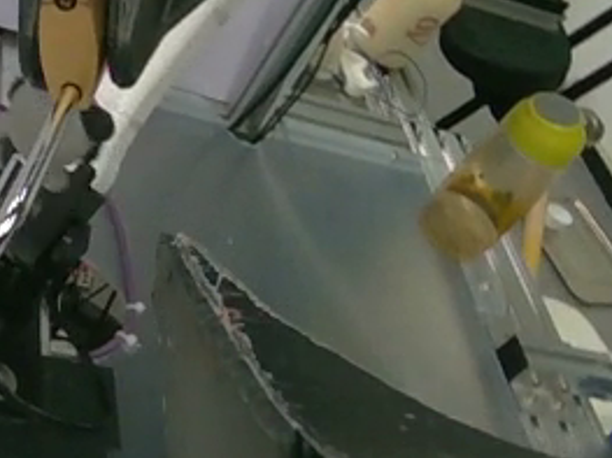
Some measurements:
Q: How far from the camera would you say the surface at <515, 261> is?
A: 103.6 cm
Q: What's the camera's distance to the surface at <45, 310>?
A: 71.0 cm
Q: Work out how far the surface at <478, 182> is from the surface at <45, 310>.
A: 46.5 cm
Q: Next, the distance between the surface at <257, 452> and the surface at <347, 201>.
A: 94.2 cm
